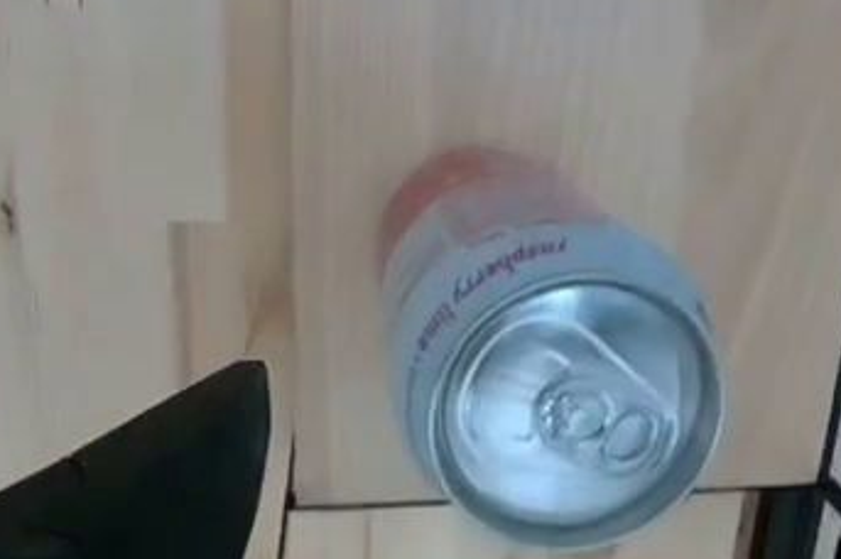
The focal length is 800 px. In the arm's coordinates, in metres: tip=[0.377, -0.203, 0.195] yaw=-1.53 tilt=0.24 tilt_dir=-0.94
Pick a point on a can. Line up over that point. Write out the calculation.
Can: pixel (555, 368)
Where the gripper would land: (492, 303)
Offset right in the picture ≈ 0.012 m
Offset up in the picture ≈ -0.015 m
Picture right, in the arm's axes = (cos(yaw), sin(yaw)) = (cos(-1.53), sin(-1.53)) = (0.041, -0.999)
Picture up, in the arm's axes = (-sin(yaw), cos(yaw)) = (0.999, 0.041)
Move = offset right × picture right + offset up × picture up = 0.012 × (0.041, -0.999) + (-0.015) × (0.999, 0.041) = (-0.014, -0.013) m
Target = tip + move = (0.377, -0.203) + (-0.014, -0.013) = (0.363, -0.216) m
Length of the move = √((-0.014)² + (-0.013)²) = 0.019 m
Lined up before moving (within 0.02 m)? 0.019 < 0.02, so yes
